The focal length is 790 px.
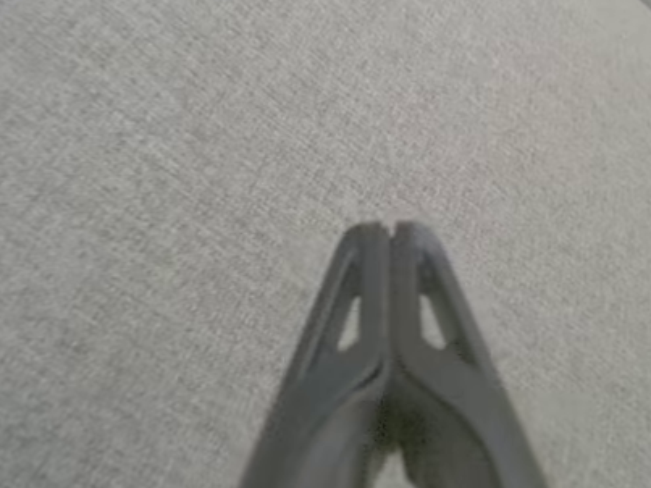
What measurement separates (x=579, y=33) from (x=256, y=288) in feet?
0.712

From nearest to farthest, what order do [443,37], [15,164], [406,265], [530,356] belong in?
[406,265]
[15,164]
[530,356]
[443,37]

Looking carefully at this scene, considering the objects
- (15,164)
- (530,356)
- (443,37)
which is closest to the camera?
(15,164)

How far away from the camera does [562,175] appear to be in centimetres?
26.0

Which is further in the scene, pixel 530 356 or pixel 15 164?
pixel 530 356

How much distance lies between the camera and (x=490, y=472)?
0.221ft

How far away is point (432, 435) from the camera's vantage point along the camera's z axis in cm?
7.5

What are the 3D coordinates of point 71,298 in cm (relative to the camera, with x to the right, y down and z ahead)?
(-4.7, 1.0, 15.3)

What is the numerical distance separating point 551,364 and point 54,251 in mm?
135

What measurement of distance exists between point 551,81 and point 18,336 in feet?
0.693

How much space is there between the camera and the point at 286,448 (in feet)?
0.233

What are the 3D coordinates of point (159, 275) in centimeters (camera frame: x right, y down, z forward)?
(-3.3, 0.6, 16.4)

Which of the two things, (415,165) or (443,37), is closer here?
(415,165)

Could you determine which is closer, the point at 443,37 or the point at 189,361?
the point at 189,361

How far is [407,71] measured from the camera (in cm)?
23.4

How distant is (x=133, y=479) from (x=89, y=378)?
0.020 meters

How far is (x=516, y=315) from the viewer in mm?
217

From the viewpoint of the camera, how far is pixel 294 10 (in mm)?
216

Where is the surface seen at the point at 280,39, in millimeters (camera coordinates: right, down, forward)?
(-12, -55, 209)

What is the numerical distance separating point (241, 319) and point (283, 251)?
20 millimetres

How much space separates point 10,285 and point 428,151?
121mm

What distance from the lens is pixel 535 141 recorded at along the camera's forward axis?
10.20 inches

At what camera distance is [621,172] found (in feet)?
0.933
